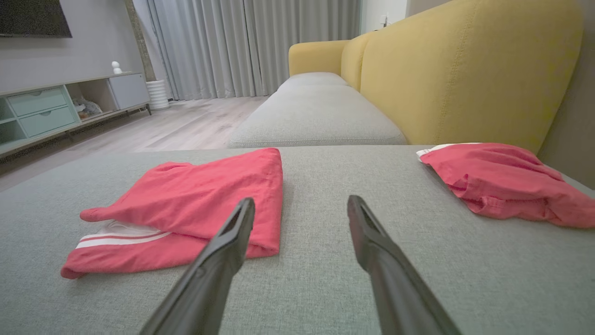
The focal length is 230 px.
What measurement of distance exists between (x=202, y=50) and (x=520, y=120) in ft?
13.01

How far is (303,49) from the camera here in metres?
2.59

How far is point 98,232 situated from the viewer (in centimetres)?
24.4

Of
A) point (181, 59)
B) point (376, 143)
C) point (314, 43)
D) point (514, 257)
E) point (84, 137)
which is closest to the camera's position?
point (514, 257)

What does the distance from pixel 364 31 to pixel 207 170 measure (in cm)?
327.6

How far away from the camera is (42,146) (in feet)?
6.40

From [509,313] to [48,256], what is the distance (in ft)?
1.46

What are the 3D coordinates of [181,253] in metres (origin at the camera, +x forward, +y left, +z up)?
(0.219, 0.112, -0.065)

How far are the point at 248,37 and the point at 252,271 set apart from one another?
3.87 meters

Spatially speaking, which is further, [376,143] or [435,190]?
[376,143]

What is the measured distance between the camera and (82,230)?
26.9 centimetres

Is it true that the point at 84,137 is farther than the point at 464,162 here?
Yes

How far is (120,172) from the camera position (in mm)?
411

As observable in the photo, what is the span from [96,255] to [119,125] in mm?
2881

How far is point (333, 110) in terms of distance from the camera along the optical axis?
81.0 centimetres

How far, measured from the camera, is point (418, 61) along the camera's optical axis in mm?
648

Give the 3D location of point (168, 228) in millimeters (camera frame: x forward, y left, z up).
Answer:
(230, 132, -43)

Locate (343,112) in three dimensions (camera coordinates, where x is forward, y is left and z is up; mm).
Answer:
(786, -155, 251)

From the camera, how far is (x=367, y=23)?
8.668ft

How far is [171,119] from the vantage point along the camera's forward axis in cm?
252.6

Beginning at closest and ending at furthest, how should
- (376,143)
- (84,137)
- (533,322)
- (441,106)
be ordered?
(533,322) → (441,106) → (376,143) → (84,137)

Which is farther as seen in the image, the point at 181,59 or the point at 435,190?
the point at 181,59

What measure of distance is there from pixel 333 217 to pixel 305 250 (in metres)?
0.06
